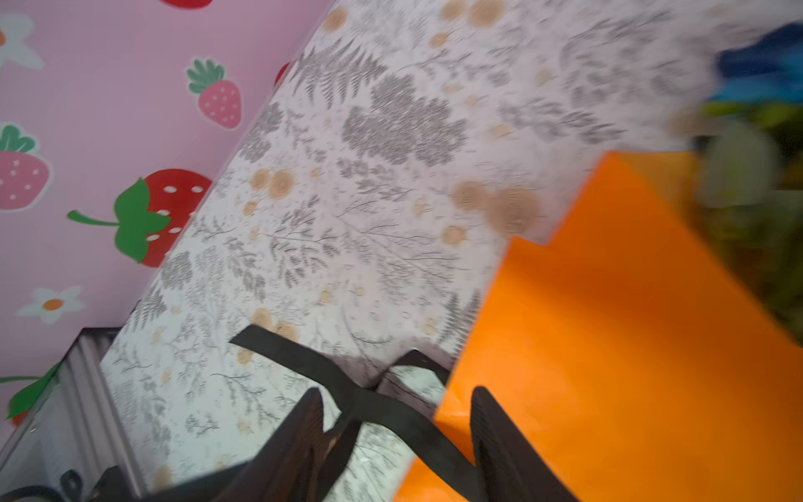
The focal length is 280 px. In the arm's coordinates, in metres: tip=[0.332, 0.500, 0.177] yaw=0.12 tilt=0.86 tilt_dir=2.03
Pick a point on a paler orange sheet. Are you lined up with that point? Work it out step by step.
Paler orange sheet: at (640, 367)
Spot straight below the gripper: (459, 371)
Gap right in the image ≈ 0.110 m
Gap up in the image ≈ 0.006 m
Image right, in the arm's axes = (cos(yaw), sin(yaw)) = (cos(0.12), sin(0.12)) = (0.993, 0.120)
Image up, in the arm's axes = (-sin(yaw), cos(yaw)) = (-0.120, 0.993)
Move = gap right × image right + gap up × image up = 0.110 × (0.993, 0.120) + 0.006 × (-0.120, 0.993) = (0.109, 0.019) m
New position = tip + move = (0.332, 0.500) + (0.109, 0.019) = (0.441, 0.519) m
Distance to move = √(0.109² + 0.019²) = 0.111 m
Lined up (within 0.02 m)? 0.111 ≥ 0.02, so no
